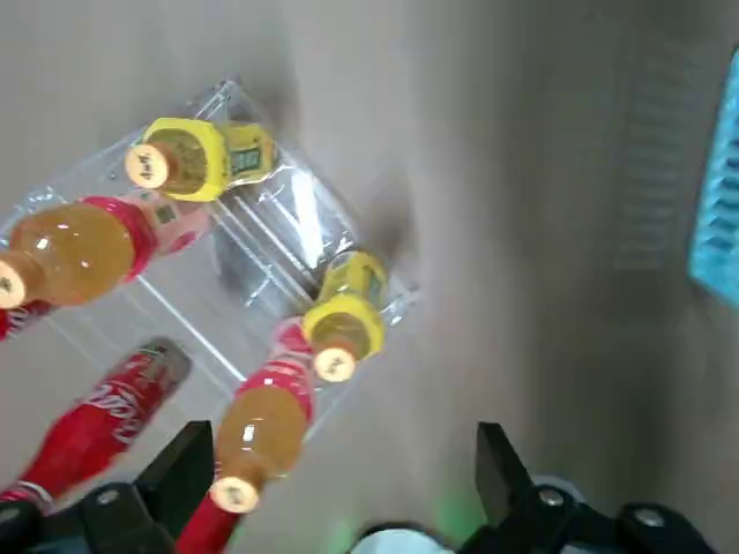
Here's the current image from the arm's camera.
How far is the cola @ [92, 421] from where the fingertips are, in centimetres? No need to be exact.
24 centimetres.

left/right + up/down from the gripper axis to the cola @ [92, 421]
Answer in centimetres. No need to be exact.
Left: 18 centimetres and down: 6 centimetres.

